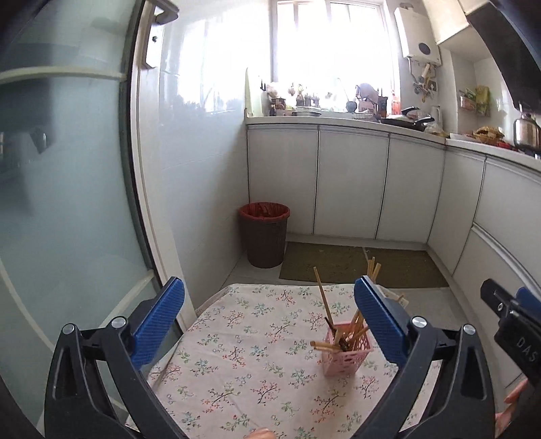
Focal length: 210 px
The point at (334, 138) further away than the point at (360, 363)? (yes/no)
yes

The point at (197, 136) further away than the point at (328, 189)? (yes/no)
no

The point at (330, 223) further away than the point at (334, 130)? (yes/no)
yes

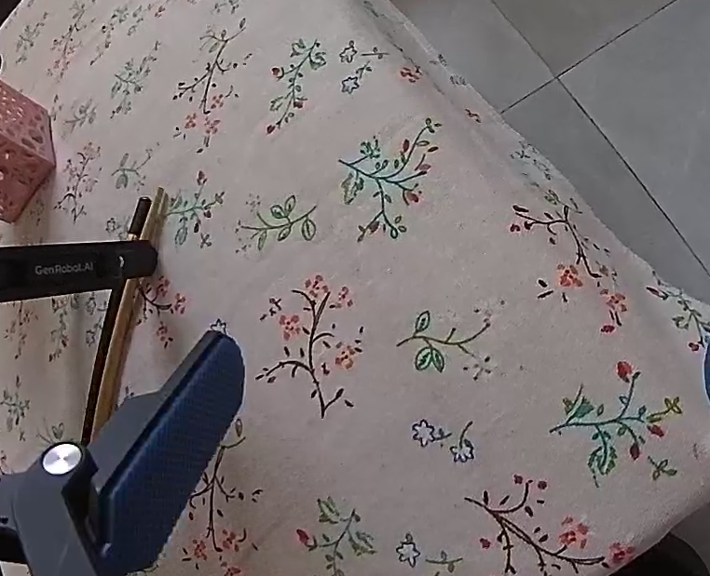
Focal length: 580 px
The point at (541, 365) further away than the point at (179, 538)? (yes/no)
no

The point at (373, 421) further away than the point at (529, 152)? (yes/no)
no

The point at (327, 287) further away than the point at (633, 313)? (yes/no)
yes

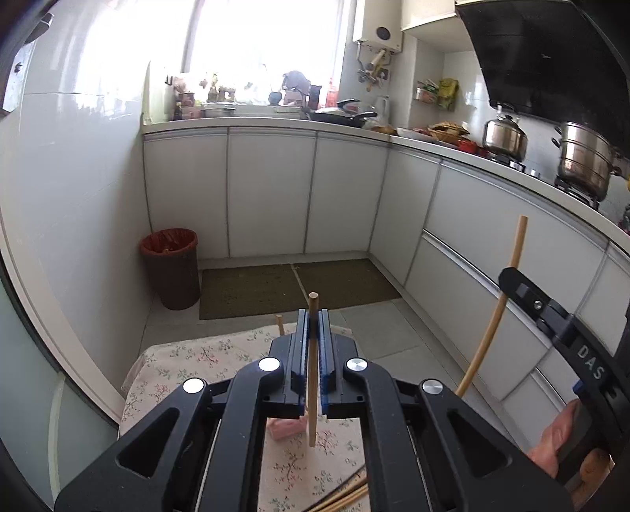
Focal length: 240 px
The point at (346, 399) further away than the point at (436, 127)? (yes/no)
no

The point at (277, 242) further away than the point at (427, 376)? (yes/no)
yes

The point at (130, 320) further away than the point at (166, 377)? (yes/no)
yes

